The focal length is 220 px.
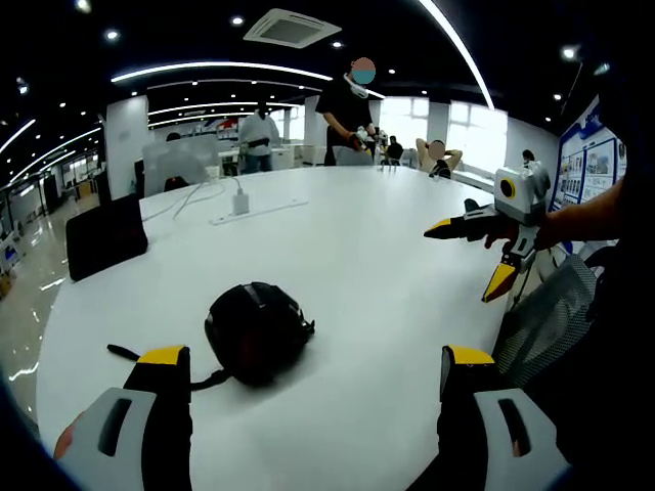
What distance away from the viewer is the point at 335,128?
4.882 feet

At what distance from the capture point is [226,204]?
64.4 cm

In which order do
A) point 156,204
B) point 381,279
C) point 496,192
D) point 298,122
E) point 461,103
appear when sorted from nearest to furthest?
1. point 496,192
2. point 381,279
3. point 156,204
4. point 461,103
5. point 298,122

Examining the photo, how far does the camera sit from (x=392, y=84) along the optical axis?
395.4cm

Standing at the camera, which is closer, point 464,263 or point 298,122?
point 464,263

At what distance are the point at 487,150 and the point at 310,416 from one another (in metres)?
5.432

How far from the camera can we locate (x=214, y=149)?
102.4cm

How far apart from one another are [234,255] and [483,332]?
43.3 cm

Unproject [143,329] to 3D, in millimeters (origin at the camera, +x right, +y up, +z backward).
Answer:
(-239, -108, -202)

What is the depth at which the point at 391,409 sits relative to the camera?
0.157 metres

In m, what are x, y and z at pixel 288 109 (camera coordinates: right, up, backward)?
(-1.033, 4.245, -5.527)

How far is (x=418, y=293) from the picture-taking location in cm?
30.8

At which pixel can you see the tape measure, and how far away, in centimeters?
[256, 329], 15.2 centimeters

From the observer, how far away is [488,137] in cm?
324.4

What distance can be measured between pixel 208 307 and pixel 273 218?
0.325 m

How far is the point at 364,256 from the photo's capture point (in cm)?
40.0

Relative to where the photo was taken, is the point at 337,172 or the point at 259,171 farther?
the point at 259,171

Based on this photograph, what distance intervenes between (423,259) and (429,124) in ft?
18.488
